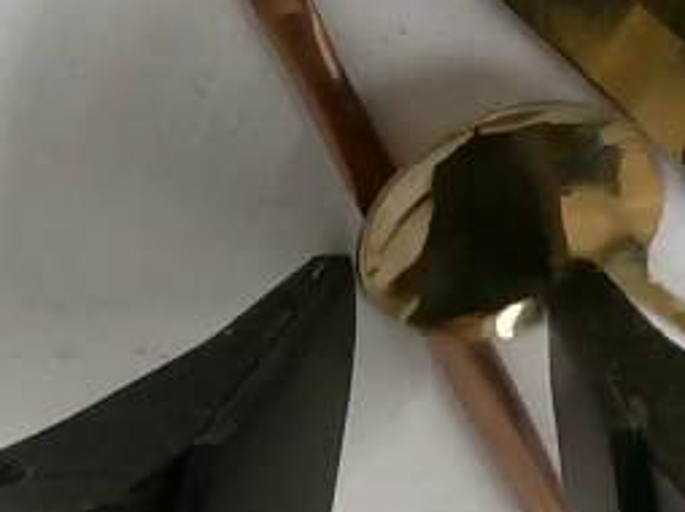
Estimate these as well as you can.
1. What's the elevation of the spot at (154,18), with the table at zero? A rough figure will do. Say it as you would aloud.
Zero inches
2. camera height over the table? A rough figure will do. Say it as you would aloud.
Five inches
